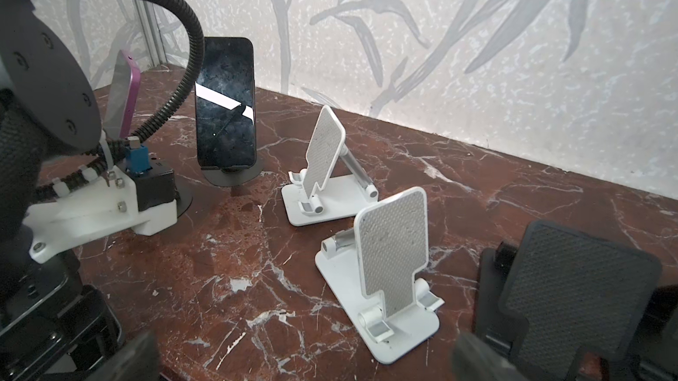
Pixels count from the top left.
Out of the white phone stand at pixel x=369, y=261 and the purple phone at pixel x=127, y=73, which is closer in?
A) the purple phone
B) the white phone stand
B
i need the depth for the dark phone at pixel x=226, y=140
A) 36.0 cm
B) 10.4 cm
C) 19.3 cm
A
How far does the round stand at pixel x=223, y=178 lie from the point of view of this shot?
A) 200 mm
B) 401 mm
B
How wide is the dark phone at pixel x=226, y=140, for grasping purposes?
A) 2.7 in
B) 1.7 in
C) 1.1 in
A
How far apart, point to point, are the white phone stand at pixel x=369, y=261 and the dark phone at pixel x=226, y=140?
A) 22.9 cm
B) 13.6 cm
A
